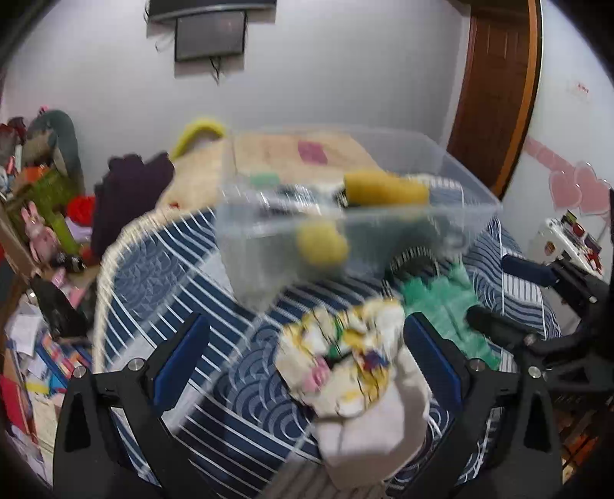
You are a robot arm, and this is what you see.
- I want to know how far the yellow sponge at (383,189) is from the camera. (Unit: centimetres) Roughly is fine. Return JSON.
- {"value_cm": 18}
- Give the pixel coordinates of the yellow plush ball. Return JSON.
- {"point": [320, 243]}
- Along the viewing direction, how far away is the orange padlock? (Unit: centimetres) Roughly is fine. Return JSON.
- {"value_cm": null}
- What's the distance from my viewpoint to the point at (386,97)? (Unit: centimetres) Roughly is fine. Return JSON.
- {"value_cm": 148}
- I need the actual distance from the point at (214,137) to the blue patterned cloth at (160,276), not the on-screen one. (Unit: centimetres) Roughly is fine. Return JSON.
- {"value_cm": 140}
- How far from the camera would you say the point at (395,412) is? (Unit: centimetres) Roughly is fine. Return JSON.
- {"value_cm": 10}
